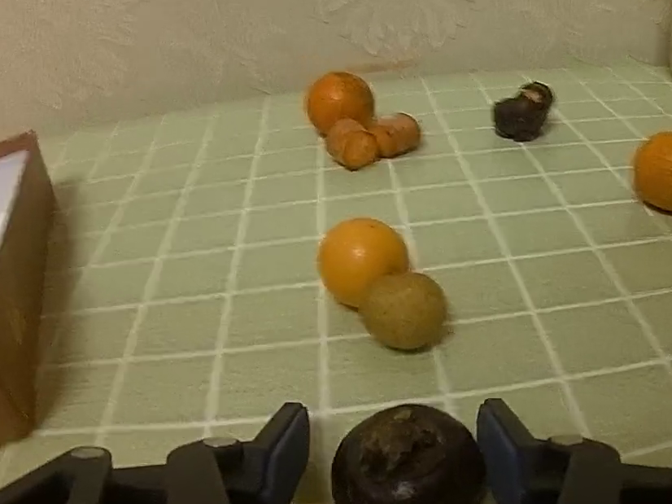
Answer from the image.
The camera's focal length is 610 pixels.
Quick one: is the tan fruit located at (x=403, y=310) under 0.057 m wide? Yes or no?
yes
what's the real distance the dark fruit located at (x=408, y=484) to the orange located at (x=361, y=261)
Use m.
0.097 m
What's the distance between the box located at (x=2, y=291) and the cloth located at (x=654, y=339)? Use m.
0.234 m
